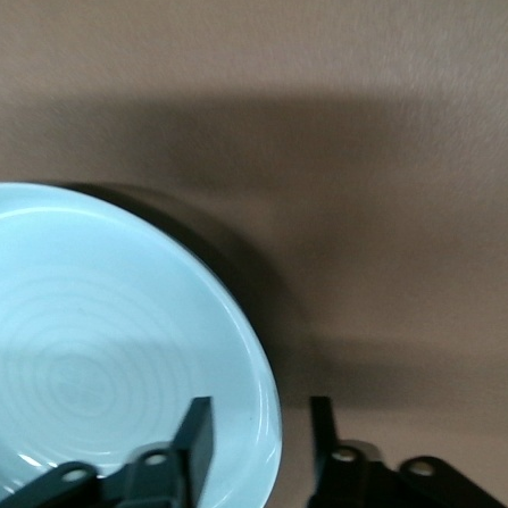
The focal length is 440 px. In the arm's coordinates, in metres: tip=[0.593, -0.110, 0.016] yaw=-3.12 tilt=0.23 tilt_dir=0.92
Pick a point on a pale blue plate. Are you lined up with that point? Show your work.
Pale blue plate: pixel (77, 327)
Spot straight below the gripper: (265, 403)
Error right in the image ~ -0.081 m
Error up in the image ~ 0.025 m
Image right, in the arm's axes = (cos(yaw), sin(yaw)) = (cos(-3.12), sin(-3.12)) = (-1.000, -0.022)
Image up, in the arm's axes = (-sin(yaw), cos(yaw)) = (0.022, -1.000)
Move = error right * image right + error up * image up = -0.081 * (-1.000, -0.022) + 0.025 * (0.022, -1.000) = (0.082, -0.023) m
Target = tip + move = (0.593, -0.110) + (0.082, -0.023) = (0.675, -0.133) m
Distance to move = sqrt(0.082**2 + (-0.023)**2) = 0.085 m
Lined up (within 0.02 m)? 0.085 >= 0.02, so no
